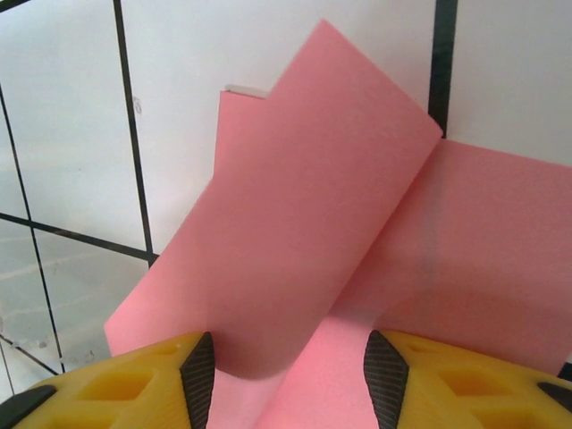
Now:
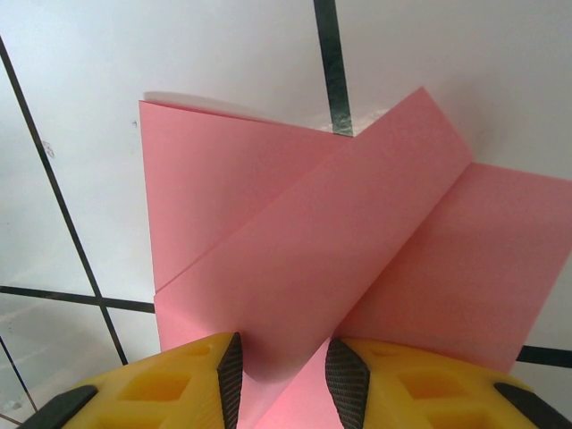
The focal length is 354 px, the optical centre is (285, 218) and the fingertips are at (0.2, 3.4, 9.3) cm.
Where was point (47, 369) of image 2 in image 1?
[82, 316]
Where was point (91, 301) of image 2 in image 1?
[141, 255]
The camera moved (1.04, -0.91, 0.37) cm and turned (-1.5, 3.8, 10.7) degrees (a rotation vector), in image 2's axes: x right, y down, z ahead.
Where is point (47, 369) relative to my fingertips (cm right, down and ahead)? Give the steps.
Same point in image 1: (82, 316)
Lens distortion: small
Corrected for the turn = (82, 316) rotated by (1.5, -3.8, -10.7) degrees = (74, 349)
Shift in x = 74 - 47 = 27 px
Pixels from centre = 74 - 285 = -211 px
Depth = (focal length × move right - pixels from centre × move ahead) / shift = (354 × 1.04 - (-211) × 0.37) / 27 = (368.16 - (-78.07)) / 27 = 446.23 / 27 = 16.5 cm
Right of the camera = (x - centre x) × depth / focal length = (47 - 285) × 16.5 / 354 = -11.1 cm
Down from the camera = (y - centre y) × depth / focal length = (369 - 218) × 16.5 / 354 = 7.0 cm
Offset = (right, down, depth) - fingertips = (-11.1, 7.0, 16.5) - (0.2, 3.4, 9.3) = (-11.3, 3.6, 7.2) cm
Between the fingers? no
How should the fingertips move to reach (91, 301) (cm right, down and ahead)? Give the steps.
Same point in image 1: (141, 255)
Lens distortion: small
Corrected for the turn = (141, 255) rotated by (1.5, -3.8, -10.7) degrees = (122, 276)
Shift in x = 122 - 91 = 31 px
Pixels from centre = 122 - 285 = -163 px
Depth = (focal length × move right - pixels from centre × move ahead) / shift = (354 × 1.04 - (-163) × 0.37) / 31 = (368.16 - (-60.31)) / 31 = 428.47 / 31 = 13.8 cm
Right of the camera = (x - centre x) × depth / focal length = (91 - 285) × 13.8 / 354 = -7.6 cm
Down from the camera = (y - centre y) × depth / focal length = (301 - 218) × 13.8 / 354 = 3.2 cm
Offset = (right, down, depth) - fingertips = (-7.6, 3.2, 13.8) - (0.2, 3.4, 9.3) = (-7.8, -0.2, 4.5) cm
Between the fingers? no
